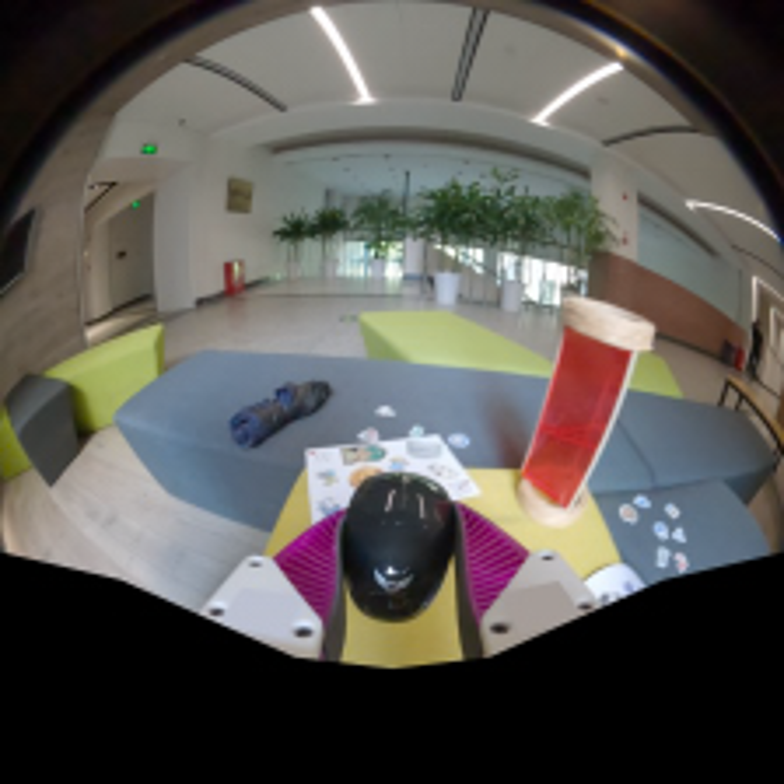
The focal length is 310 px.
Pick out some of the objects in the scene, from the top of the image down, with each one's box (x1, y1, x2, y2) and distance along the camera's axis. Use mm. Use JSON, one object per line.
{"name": "wall picture", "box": [228, 178, 252, 214], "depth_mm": 4060}
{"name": "green potted plant", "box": [410, 182, 466, 304], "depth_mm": 3255}
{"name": "green potted plant", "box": [350, 192, 406, 276], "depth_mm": 5418}
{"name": "green potted plant", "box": [308, 206, 350, 276], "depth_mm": 5486}
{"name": "green potted plant", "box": [273, 210, 312, 280], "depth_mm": 5509}
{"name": "red fire extinguisher box", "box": [224, 259, 245, 294], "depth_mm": 4397}
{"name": "white plant pot", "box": [434, 273, 462, 304], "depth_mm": 3567}
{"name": "white plant pot", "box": [500, 280, 522, 312], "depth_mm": 3668}
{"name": "red transparent cylinder", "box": [518, 298, 654, 525], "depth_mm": 237}
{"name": "yellow-green bench", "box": [360, 312, 682, 399], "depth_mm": 1098}
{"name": "dark blue folded umbrella", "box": [228, 382, 332, 448], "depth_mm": 502}
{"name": "small round sticker", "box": [620, 504, 640, 525], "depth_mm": 356}

